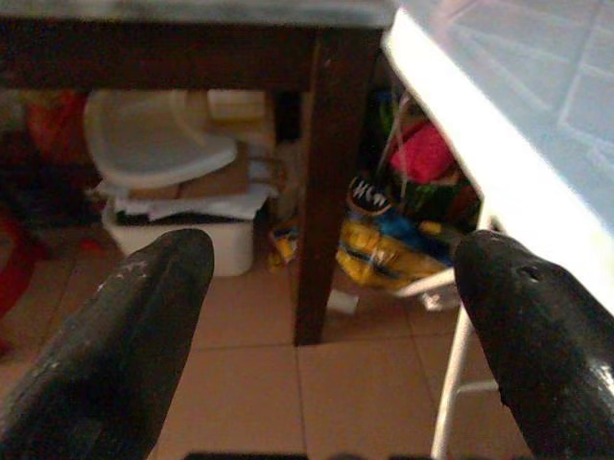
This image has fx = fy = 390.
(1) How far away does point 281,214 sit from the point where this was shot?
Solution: roughly 38.9 in
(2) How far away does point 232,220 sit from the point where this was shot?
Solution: roughly 32.5 in
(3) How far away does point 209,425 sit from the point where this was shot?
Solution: roughly 29.7 in
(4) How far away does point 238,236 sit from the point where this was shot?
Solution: roughly 33.5 in
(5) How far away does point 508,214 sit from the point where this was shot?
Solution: roughly 7.8 in
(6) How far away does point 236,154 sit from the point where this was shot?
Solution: roughly 35.3 in
